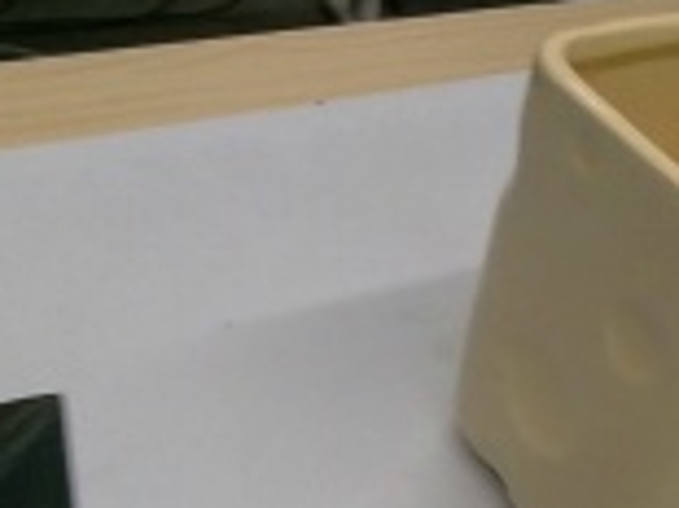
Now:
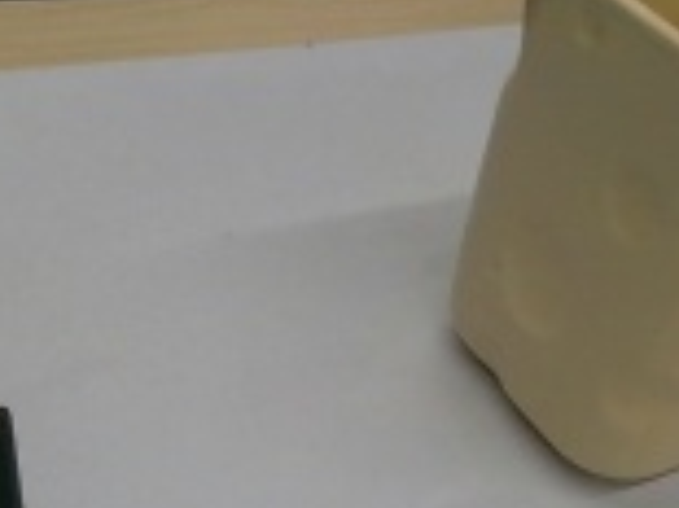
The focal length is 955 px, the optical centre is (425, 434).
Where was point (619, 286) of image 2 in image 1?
[622, 417]
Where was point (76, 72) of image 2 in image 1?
[81, 146]
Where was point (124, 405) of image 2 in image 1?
out of view
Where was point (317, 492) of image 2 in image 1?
out of view
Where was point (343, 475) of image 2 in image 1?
out of view
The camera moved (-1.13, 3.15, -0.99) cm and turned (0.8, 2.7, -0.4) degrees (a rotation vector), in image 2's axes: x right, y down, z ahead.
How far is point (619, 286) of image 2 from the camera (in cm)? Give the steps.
Match in image 1: (622, 417)
Lens distortion: small
With the camera's turn undone = (622, 417) rotated by (-0.8, -2.7, 0.4) degrees = (576, 432)
Disparity in y = 432 - 286 = 146 px
Pixels from centre = 432 - 434 = -2 px
Depth = (focal length × move down - pixels from centre × move ahead) / disparity = (955 × 3.15 - (-2) × (-0.99)) / 146 = (3008.25 - 1.98) / 146 = 3006.27 / 146 = 20.6 cm
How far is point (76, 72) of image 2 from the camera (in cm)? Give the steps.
Match in image 1: (81, 146)
Lens distortion: small
With the camera's turn undone = (81, 146) rotated by (-0.8, -2.7, 0.4) degrees = (33, 153)
Disparity in y = 153 - 72 = 81 px
Pixels from centre = 153 - 434 = -281 px
Depth = (focal length × move down - pixels from centre × move ahead) / disparity = (955 × 3.15 - (-281) × (-0.99)) / 81 = (3008.25 - 278.19) / 81 = 2730.06 / 81 = 33.7 cm
